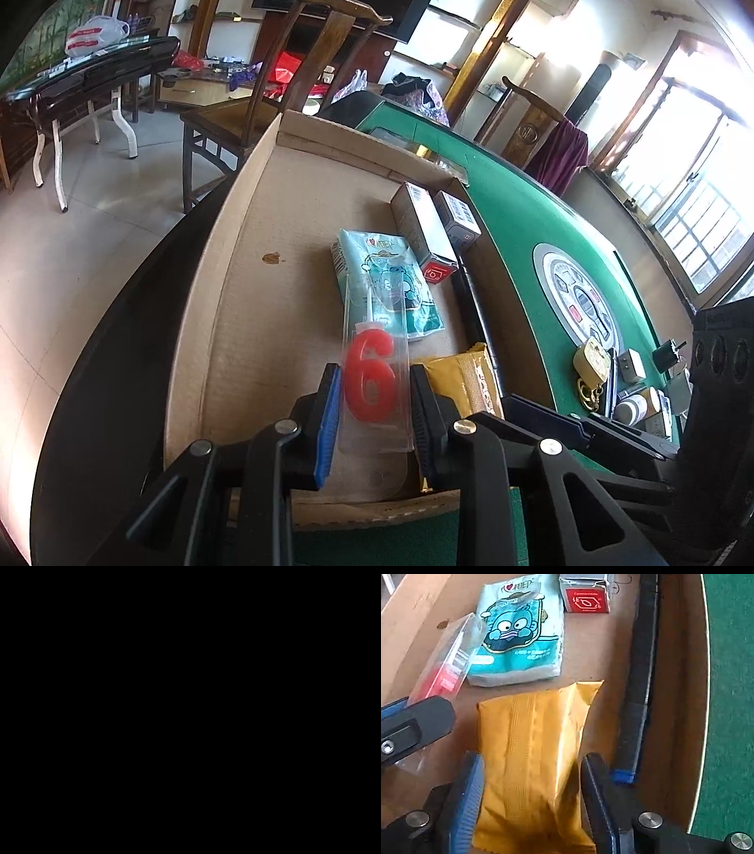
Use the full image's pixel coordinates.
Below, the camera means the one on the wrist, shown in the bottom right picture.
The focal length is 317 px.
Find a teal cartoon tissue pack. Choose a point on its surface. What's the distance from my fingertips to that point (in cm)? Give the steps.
Where the fingertips would meet: pixel (531, 772), depth ≈ 12.9 cm
Teal cartoon tissue pack: pixel (518, 631), depth ≈ 16.9 cm
Ahead = object depth - fingertip depth = 16.9 - 12.9 = 4.0 cm
Right of the fingertips ≈ -0.7 cm
Down from the fingertips ≈ -6.6 cm
Straight-line distance = √(ahead² + right² + down²) = √(4.0² + (-0.7)² + (-6.6)²) = 7.7 cm
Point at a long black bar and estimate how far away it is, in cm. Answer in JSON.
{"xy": [641, 669], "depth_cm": 14.2}
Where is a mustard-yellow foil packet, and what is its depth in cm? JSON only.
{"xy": [534, 761], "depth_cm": 11.6}
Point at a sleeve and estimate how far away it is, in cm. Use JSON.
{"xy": [444, 671], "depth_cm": 15.4}
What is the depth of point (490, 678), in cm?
16.6
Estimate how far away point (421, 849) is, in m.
0.07
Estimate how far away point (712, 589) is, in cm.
17.3
